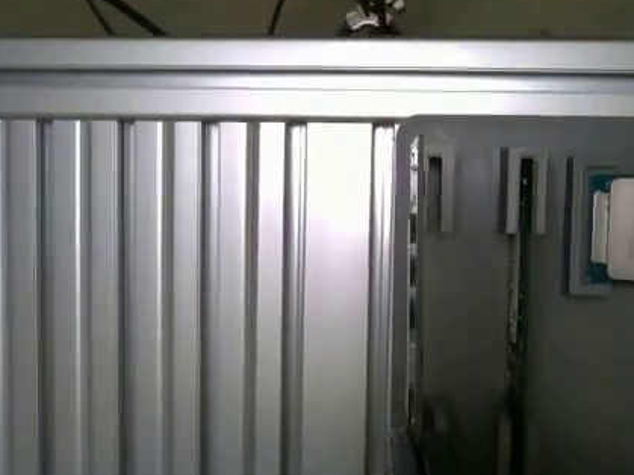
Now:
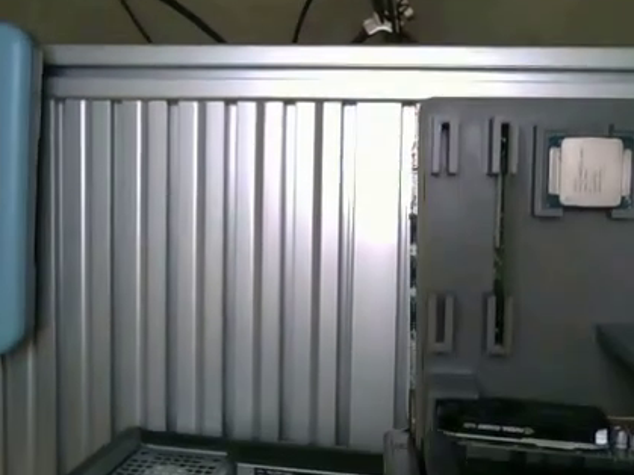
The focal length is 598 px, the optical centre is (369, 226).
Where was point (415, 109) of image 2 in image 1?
[392, 133]
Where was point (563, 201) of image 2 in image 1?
[612, 274]
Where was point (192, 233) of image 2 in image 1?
[75, 310]
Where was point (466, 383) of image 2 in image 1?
out of view
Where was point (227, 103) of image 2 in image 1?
[123, 124]
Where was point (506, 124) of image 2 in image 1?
[528, 159]
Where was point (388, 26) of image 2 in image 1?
[374, 20]
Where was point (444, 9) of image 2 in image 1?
[441, 3]
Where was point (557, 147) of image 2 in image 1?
[604, 192]
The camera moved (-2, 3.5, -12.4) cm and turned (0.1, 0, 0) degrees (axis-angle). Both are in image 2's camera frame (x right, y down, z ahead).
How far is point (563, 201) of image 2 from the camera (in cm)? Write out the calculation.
Match in image 1: (612, 274)
Lens distortion: small
Without the rotation = (612, 274) rotated by (-0.1, 0, 0) degrees = (612, 275)
Parallax in y = 275 - 201 = 74 px
Pixels from centre = 275 - 226 = 49 px
Depth = (focal length * move down - pixels from centre * move ahead) / parallax = (598 * 3.5 - 49 * (-12.4)) / 74 = (2093 - (-607.6)) / 74 = 2700.6 / 74 = 36.5 cm
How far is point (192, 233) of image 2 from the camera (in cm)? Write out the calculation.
Match in image 1: (75, 310)
Lens distortion: small
Without the rotation = (75, 310) rotated by (-0.1, 0, 0) degrees = (75, 311)
Parallax in x = 75 - 192 = -117 px
Pixels from centre = 75 - 369 = -294 px
Depth = (focal length * move right - pixels from centre * move ahead) / parallax = (598 * (-2) - (-294) * (-12.4)) / (-117) = (-1196 - 3645.6) / (-117) = -4841.6 / (-117) = 41.4 cm
